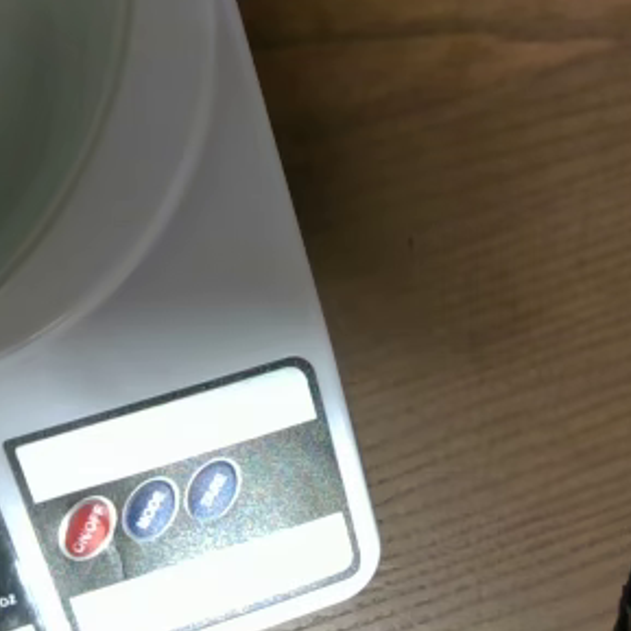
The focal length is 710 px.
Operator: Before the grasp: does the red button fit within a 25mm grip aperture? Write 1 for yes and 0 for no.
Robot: 1
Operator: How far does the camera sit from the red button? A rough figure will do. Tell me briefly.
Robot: I'd estimate 155mm.
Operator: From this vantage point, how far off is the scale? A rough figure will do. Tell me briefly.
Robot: Depth: 153mm.
